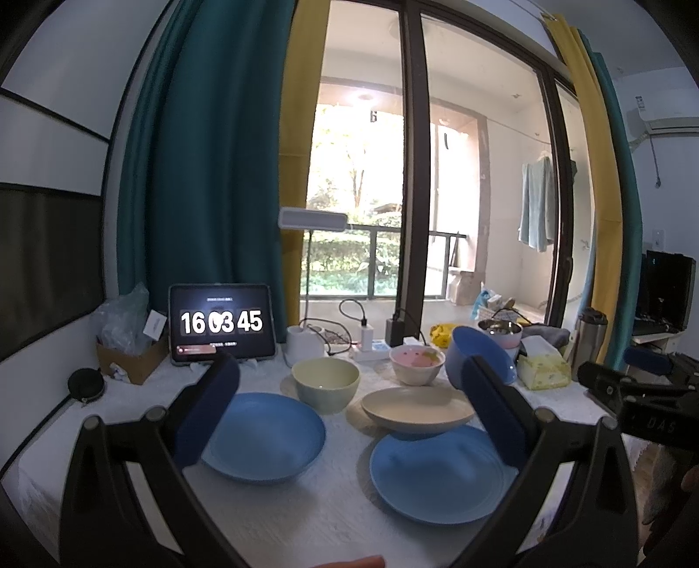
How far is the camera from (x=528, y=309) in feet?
6.85

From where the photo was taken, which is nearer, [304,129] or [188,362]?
[188,362]

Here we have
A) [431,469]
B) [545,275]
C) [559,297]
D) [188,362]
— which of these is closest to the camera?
[431,469]

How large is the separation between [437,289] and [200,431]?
2.67 metres

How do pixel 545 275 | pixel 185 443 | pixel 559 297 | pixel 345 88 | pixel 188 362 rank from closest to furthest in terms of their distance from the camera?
pixel 185 443
pixel 188 362
pixel 559 297
pixel 345 88
pixel 545 275

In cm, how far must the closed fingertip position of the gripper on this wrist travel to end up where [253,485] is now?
26.2

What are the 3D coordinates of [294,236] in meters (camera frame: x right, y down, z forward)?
(-0.123, -0.107, 0.615)

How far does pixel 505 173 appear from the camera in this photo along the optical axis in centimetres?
221.8

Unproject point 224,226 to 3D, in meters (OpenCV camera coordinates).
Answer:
(-0.296, -0.135, 0.589)

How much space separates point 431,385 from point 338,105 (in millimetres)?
1999

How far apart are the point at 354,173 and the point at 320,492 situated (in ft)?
6.36

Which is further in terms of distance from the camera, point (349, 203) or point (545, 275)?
point (545, 275)

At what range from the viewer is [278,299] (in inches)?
25.03

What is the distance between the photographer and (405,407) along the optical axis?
43.6 cm

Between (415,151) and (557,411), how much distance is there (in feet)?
2.57

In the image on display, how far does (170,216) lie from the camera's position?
1.739 ft

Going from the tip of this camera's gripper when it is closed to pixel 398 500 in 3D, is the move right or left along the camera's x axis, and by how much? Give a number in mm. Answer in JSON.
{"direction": "right", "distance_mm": 59}

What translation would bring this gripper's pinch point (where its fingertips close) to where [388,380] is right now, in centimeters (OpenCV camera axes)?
(8.8, 17.5, 40.9)

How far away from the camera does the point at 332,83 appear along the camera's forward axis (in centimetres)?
166.2

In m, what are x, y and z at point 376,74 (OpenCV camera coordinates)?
(0.235, -1.648, 1.656)

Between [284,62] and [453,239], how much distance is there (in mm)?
2365

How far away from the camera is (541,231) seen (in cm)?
155.6

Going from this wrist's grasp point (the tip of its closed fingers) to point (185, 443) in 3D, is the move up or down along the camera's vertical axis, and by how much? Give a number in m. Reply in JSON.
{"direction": "down", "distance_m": 0.017}

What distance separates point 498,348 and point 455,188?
2.20 m

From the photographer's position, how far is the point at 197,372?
1.565ft

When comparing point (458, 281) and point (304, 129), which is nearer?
point (304, 129)

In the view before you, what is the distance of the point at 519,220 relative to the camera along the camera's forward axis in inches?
91.95
